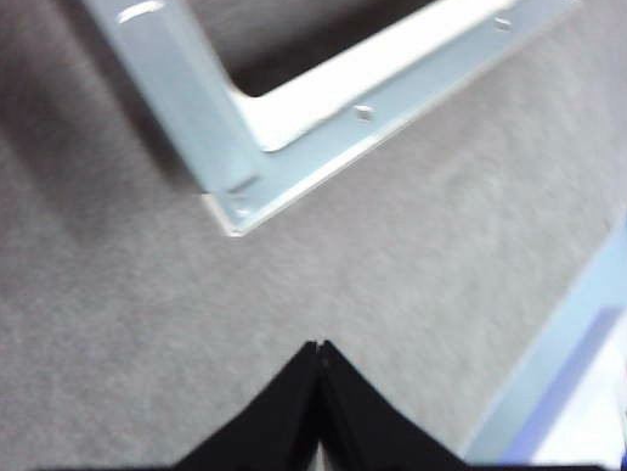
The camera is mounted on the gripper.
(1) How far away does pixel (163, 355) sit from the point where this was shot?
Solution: 0.230 m
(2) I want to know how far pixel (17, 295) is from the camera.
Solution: 0.202 m
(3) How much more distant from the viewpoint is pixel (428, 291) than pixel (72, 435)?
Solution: 0.116 m
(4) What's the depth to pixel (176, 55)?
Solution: 0.199 m
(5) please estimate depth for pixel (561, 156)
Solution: 0.412 m
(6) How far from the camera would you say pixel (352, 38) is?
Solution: 0.301 m
